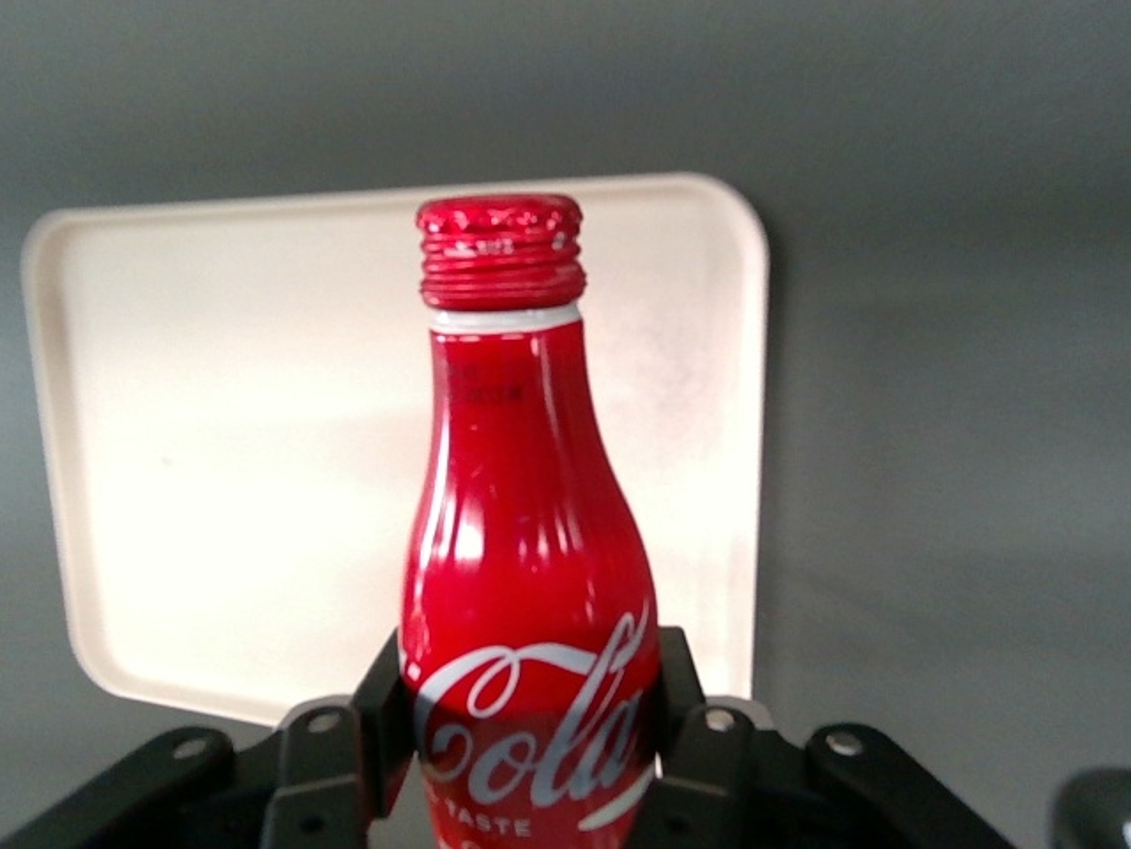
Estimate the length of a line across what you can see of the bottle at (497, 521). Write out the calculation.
Physical size ≈ 3.6 cm
Edge pixels: (416, 521), (633, 521)
Size in pixels = 633 − 416 = 217 px
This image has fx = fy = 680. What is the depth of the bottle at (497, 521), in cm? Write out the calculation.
Distance = focal length × physical size ÷ size in pixels = 680 × 3.6 ÷ 217 = 11.3 cm
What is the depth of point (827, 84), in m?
0.262
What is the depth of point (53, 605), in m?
0.404
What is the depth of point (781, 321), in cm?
27.8
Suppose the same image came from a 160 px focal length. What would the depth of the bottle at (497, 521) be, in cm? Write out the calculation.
Distance = focal length × physical size ÷ size in pixels = 160 × 3.6 ÷ 217 = 2.7 cm
